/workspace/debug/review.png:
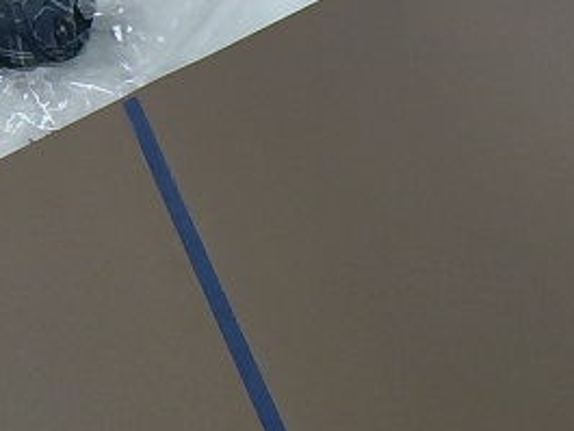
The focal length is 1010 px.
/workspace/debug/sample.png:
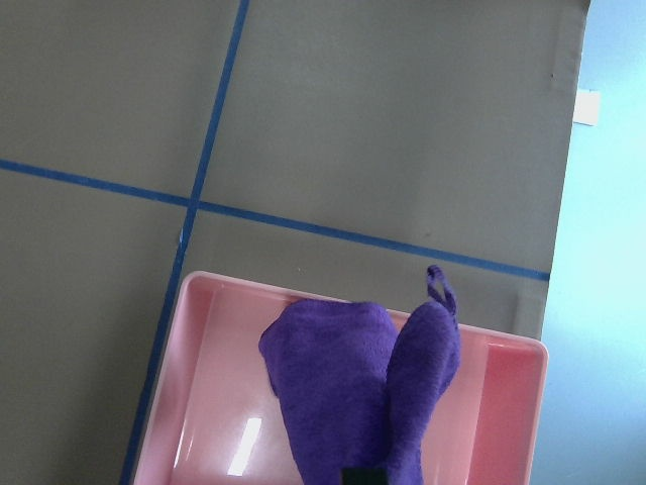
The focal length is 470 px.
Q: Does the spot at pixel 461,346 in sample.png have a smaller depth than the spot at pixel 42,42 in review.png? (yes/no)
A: yes
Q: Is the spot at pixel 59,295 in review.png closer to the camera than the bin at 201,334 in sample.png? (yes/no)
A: no
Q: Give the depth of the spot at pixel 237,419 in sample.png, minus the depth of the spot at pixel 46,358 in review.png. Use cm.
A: -7.6cm
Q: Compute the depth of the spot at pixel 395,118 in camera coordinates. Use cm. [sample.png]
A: 52.5cm
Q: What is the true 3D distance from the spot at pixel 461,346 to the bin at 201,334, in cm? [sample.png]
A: 27.3cm
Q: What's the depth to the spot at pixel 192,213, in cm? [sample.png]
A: 49.9cm
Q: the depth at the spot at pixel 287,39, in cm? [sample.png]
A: 52.8cm
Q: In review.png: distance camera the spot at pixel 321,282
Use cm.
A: 52.7cm
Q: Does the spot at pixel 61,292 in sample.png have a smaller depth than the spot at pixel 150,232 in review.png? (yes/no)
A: yes
